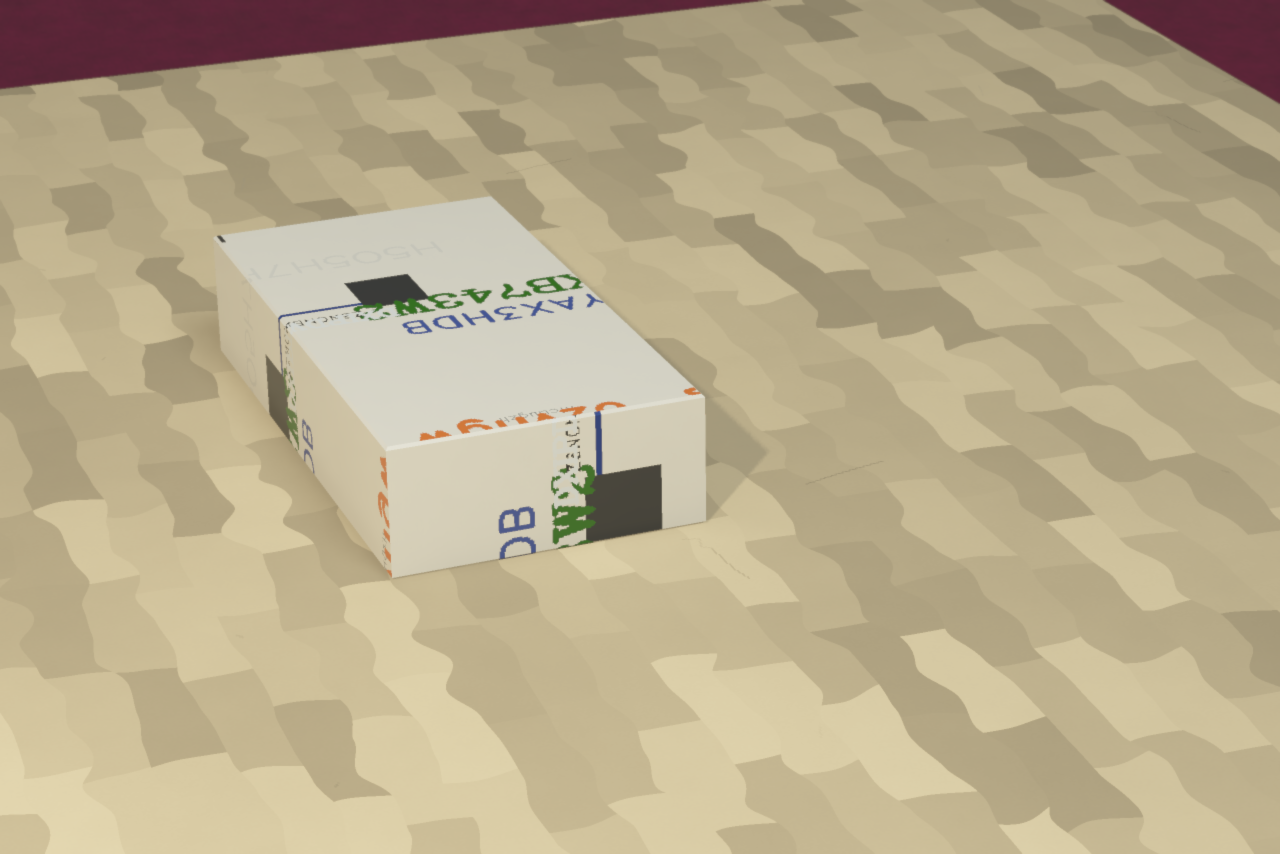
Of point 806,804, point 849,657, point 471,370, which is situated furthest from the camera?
point 471,370

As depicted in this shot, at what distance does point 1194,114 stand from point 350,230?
35.5 cm

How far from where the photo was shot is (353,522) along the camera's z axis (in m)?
0.906

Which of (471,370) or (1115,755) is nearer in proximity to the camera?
(1115,755)

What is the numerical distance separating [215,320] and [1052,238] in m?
0.272

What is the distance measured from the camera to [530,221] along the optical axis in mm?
1125

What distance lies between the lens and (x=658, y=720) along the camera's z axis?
0.806 meters

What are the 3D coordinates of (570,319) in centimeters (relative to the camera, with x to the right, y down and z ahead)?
(-1.9, -3.0, 94.2)

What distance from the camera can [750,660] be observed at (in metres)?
0.834

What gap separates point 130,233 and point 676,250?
0.181 m

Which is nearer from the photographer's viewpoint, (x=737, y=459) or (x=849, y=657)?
(x=849, y=657)

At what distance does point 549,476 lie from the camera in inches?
34.79

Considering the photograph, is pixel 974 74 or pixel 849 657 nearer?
pixel 849 657

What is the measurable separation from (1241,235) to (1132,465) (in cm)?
19.0

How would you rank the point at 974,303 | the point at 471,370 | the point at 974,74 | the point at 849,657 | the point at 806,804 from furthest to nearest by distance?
the point at 974,74
the point at 974,303
the point at 471,370
the point at 849,657
the point at 806,804

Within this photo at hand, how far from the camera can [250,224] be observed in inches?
44.33

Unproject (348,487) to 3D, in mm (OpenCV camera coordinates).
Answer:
(-78, 16, 905)

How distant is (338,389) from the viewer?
0.900 m

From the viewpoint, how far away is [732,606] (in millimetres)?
861

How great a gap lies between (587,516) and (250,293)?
0.467ft

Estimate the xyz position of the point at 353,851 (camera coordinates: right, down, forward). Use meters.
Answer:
(-0.063, 0.094, 0.753)

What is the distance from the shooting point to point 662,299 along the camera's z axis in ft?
3.470

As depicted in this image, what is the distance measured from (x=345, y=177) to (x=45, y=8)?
143.28 inches
